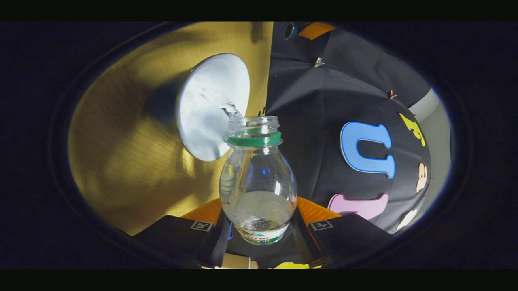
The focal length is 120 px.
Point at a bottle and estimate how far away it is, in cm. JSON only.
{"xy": [257, 183], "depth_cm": 8.3}
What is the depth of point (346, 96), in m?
0.387
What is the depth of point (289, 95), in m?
0.514
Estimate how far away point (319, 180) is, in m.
0.389
